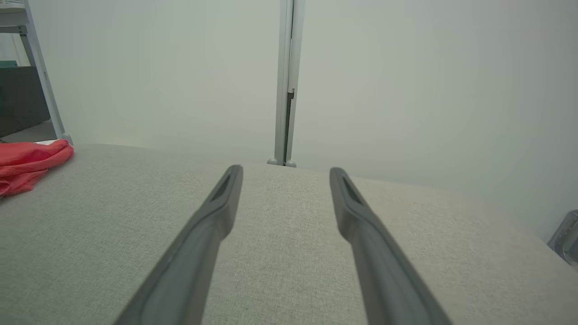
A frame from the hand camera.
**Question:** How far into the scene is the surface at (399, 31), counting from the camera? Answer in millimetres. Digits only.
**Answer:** 606

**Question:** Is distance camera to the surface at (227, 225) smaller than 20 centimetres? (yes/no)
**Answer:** Yes

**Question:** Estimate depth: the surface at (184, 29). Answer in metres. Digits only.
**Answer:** 0.703

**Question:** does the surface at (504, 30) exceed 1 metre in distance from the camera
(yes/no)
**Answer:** No

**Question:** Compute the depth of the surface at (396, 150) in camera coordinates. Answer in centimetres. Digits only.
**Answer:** 74.0

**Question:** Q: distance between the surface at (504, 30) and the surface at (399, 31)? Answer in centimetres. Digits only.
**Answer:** 27.5

